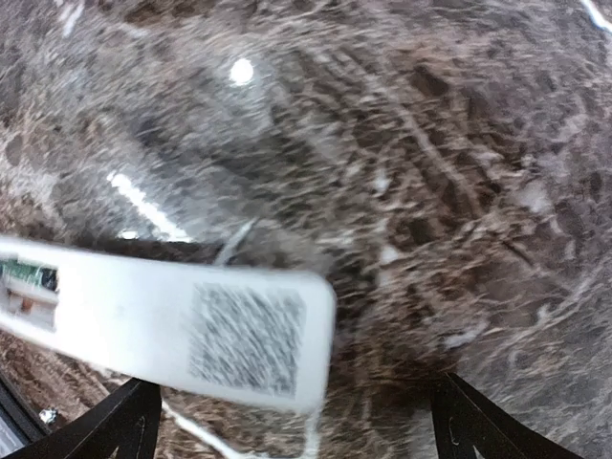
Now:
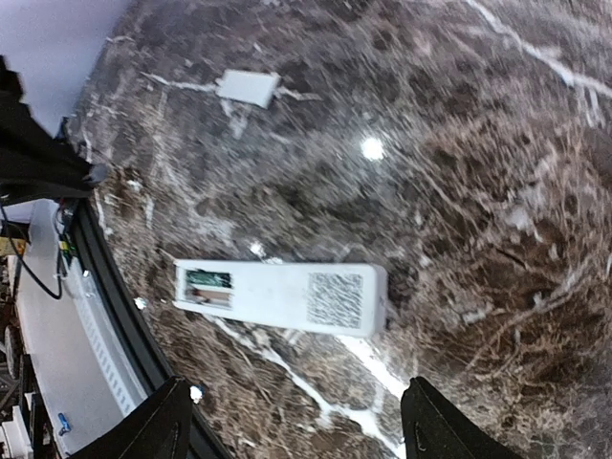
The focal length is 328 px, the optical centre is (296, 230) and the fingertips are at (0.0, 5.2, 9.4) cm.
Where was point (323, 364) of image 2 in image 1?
[219, 405]
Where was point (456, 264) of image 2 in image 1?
[441, 261]
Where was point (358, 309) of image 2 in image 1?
[291, 361]
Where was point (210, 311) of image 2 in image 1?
[28, 329]
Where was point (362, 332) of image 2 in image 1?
[297, 402]
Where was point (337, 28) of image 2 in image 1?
out of view
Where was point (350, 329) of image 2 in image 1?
[273, 397]
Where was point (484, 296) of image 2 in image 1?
[477, 311]
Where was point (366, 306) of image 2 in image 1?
[309, 357]
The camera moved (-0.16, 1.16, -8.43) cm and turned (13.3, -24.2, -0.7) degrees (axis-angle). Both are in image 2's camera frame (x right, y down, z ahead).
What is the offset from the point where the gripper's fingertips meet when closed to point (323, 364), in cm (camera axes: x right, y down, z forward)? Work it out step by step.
Match in image 1: (219, 405)
Lens distortion: significant, but it mostly cancels in the depth
Corrected for the turn = (219, 405) rotated by (-13.3, 24.2, 0.7) degrees = (356, 516)
Disparity in y = 516 − 364 = 152 px
Pixels from centre = 516 − 230 = 286 px
Depth = (focal length × move down − pixels from centre × move ahead) / disparity = (328 × 1.16 − 286 × (-8.43)) / 152 = (380.48 − (-2410.98)) / 152 = 2791.46 / 152 = 18.4 cm
Right of the camera ≈ 1.6 cm
Down from the camera ≈ 8.0 cm
Offset = (right, down, depth) − fingertips = (1.6, 8.0, 18.4) − (0.0, 5.2, 9.4) = (1.6, 2.8, 9.0) cm
Would closing now pinch that exact spot? no
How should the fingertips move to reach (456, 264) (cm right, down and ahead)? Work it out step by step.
Match in image 1: (441, 261)
Lens distortion: significant, but it mostly cancels in the depth
Corrected for the turn = (441, 261) rotated by (-13.3, 24.2, 0.7) degrees = (680, 374)
Disparity in x = 680 − 456 = 224 px
Pixels from centre = 680 − 296 = 384 px
Depth = (focal length × move right − pixels from centre × move ahead) / disparity = (328 × (-0.16) − 384 × (-8.43)) / 224 = (-52.48 − (-3237.12)) / 224 = 3184.64 / 224 = 14.2 cm
Right of the camera ≈ 7.5 cm
Down from the camera ≈ 1.6 cm
Offset = (right, down, depth) − fingertips = (7.5, 1.6, 14.2) − (0.0, 5.2, 9.4) = (7.5, -3.6, 4.8) cm
Would closing now pinch that exact spot? no
